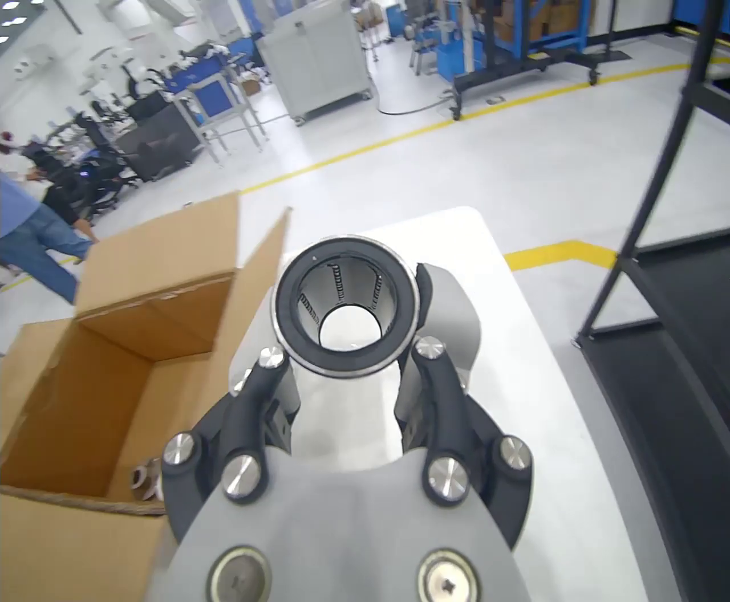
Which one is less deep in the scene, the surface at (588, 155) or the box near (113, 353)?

The box near (113, 353)

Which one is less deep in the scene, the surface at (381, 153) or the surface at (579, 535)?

The surface at (579, 535)

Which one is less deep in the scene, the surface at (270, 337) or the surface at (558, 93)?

The surface at (270, 337)

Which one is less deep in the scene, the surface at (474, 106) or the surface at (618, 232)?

The surface at (618, 232)

